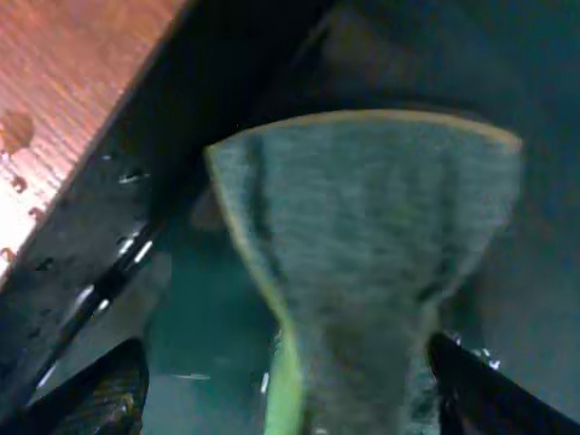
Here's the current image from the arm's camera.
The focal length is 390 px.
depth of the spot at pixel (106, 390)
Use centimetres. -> It's roughly 7.5 cm from the lens.
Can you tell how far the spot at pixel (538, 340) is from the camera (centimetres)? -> 9.6 cm, roughly.
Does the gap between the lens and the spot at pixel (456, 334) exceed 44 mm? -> Yep
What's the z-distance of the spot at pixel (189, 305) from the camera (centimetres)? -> I'd say 10.2 cm.
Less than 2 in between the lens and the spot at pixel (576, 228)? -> Nope
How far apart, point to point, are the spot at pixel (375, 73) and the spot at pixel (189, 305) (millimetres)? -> They're about 72 mm apart.
